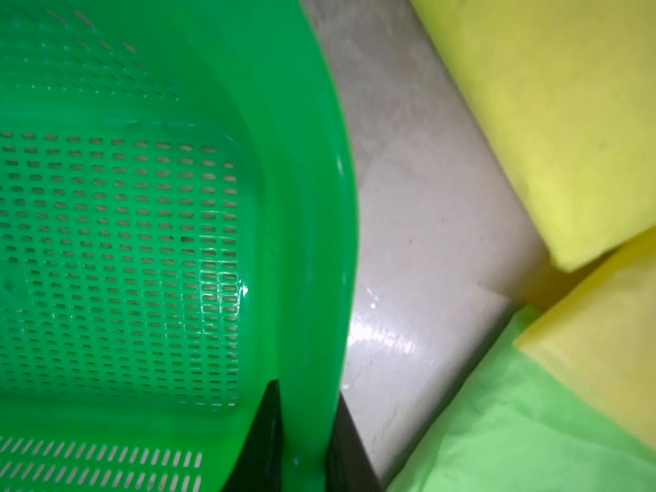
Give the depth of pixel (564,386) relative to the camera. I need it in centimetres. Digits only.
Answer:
17.7
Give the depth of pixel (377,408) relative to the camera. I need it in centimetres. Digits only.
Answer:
21.2
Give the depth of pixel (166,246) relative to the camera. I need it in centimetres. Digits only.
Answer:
15.0
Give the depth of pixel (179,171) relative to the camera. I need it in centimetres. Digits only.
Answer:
13.6
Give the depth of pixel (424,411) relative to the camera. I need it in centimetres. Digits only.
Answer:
21.4
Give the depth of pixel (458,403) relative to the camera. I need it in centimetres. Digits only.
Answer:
19.1
